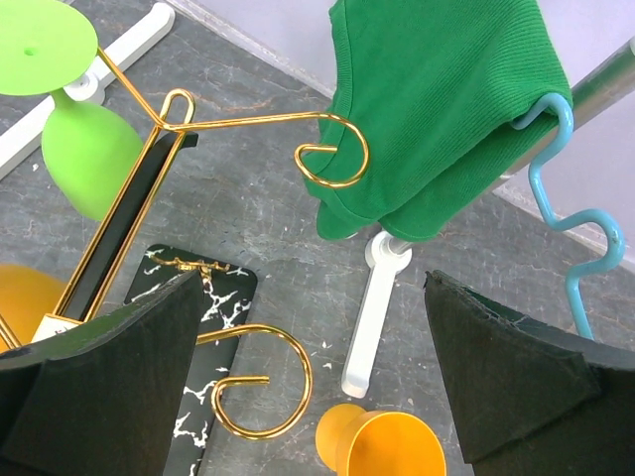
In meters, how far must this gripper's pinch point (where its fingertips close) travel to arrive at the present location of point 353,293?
0.367

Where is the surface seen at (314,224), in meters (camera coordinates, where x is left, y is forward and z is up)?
(0.004, 0.532, 0.020)

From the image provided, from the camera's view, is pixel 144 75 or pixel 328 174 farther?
pixel 144 75

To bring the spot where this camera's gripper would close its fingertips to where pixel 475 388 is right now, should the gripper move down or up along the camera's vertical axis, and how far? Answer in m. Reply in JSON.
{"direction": "down", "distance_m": 0.023}

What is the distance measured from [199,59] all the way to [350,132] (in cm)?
41.9

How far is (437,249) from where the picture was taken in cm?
55.0

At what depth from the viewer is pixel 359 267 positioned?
1.713ft

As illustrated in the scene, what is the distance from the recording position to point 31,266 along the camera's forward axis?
17.97 inches

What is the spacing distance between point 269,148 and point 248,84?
4.51 inches

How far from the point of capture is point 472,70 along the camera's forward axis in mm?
173

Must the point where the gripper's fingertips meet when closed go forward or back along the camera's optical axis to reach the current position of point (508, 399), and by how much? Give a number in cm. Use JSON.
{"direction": "back", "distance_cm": 6.3}

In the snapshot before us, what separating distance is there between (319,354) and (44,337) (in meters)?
0.336

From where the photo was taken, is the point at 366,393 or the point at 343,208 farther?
the point at 366,393

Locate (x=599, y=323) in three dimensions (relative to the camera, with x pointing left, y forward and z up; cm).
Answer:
(-40.8, 55.3, -12.2)

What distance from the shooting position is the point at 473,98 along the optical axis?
176 mm

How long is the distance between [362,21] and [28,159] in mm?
476

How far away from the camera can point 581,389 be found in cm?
6.3

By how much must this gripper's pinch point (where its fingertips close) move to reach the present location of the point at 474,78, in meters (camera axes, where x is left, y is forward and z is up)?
(-0.073, 0.023, 0.089)

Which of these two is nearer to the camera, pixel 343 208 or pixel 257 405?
pixel 343 208

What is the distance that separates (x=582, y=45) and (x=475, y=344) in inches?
16.25

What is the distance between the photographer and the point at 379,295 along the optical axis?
493mm

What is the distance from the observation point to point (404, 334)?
502mm

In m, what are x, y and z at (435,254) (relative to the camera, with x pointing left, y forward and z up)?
(-0.166, 0.546, -0.021)

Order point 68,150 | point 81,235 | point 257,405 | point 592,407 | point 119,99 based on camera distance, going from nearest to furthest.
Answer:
point 592,407
point 68,150
point 257,405
point 81,235
point 119,99

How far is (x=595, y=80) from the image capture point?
0.206 m

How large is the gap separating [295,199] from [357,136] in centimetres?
28.2

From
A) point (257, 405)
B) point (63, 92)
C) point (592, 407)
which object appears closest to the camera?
point (592, 407)
